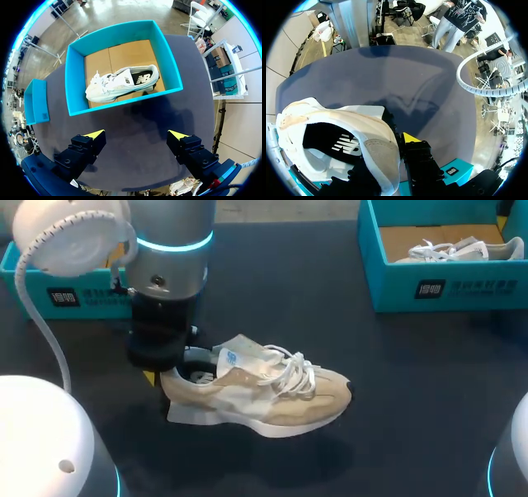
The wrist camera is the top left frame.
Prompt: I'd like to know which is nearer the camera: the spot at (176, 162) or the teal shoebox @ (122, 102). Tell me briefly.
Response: the teal shoebox @ (122, 102)

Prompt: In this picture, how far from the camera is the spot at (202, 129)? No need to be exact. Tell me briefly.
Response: Close to 36 cm.

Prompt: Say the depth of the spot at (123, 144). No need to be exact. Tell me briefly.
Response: I'd say 36 cm.

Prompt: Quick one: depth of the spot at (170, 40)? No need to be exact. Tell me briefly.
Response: It's 37 cm away.

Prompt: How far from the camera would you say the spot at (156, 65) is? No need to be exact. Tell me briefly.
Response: 36 cm, roughly.

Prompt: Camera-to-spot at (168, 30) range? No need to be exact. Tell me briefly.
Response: It's roughly 114 cm from the lens.

